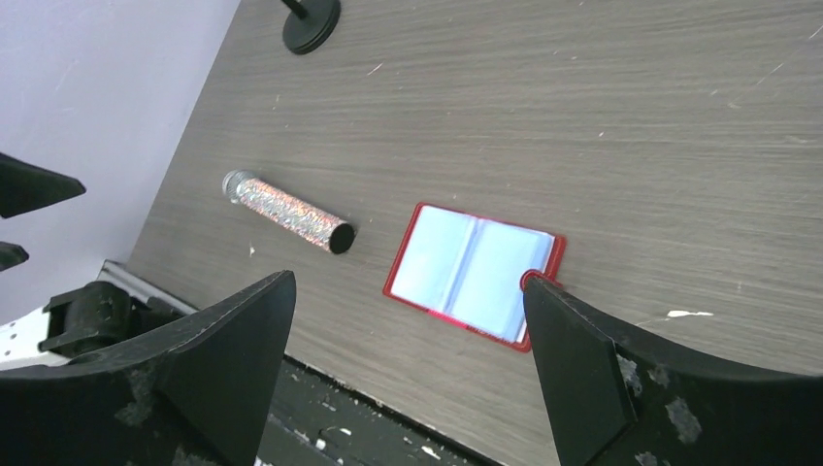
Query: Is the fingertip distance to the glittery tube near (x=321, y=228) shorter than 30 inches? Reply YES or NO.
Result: YES
